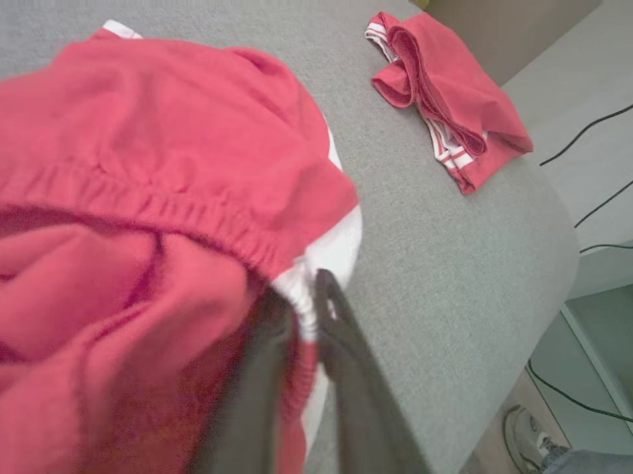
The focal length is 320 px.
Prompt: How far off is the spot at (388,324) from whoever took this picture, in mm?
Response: About 200 mm.

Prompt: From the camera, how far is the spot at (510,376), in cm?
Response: About 27.2 cm.

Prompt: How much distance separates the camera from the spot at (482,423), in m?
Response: About 0.235 m.

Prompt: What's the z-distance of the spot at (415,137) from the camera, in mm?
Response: About 293 mm.

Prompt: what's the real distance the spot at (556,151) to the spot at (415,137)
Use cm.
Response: About 74.7 cm.

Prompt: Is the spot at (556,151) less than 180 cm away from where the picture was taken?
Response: Yes.

